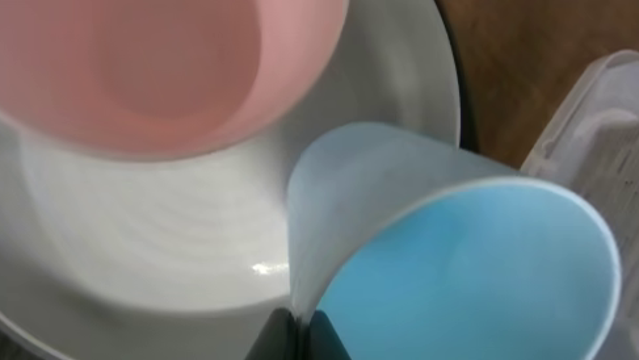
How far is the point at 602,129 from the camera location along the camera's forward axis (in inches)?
7.51

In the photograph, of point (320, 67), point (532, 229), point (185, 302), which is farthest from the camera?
point (185, 302)

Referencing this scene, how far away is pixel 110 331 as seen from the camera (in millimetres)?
148

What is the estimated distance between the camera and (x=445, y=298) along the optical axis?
144 mm

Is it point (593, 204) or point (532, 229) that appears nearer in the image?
point (532, 229)

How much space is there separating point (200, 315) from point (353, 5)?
5.43 inches

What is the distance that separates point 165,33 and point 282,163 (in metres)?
0.066

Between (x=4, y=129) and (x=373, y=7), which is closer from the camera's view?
(x=4, y=129)

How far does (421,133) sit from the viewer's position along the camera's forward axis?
0.184m

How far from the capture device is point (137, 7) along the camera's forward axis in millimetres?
147

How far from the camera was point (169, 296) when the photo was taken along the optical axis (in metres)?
0.162

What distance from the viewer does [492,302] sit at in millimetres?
134

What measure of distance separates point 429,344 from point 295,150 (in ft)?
0.289

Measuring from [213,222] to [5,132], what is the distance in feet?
0.256

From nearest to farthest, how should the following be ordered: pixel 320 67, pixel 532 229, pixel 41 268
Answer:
1. pixel 320 67
2. pixel 532 229
3. pixel 41 268

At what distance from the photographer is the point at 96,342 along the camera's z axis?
0.143m

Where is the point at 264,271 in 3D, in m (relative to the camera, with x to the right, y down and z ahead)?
(-0.023, 0.037, 0.174)

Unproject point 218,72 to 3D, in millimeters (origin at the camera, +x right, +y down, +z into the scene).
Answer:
(-38, -40, 158)

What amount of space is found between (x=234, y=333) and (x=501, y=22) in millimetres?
188

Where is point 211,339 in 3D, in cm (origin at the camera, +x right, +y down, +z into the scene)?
(-4.1, 6.1, 16.0)

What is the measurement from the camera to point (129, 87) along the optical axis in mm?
149

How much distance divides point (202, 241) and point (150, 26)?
0.082m

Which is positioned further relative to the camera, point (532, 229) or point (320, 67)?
point (532, 229)
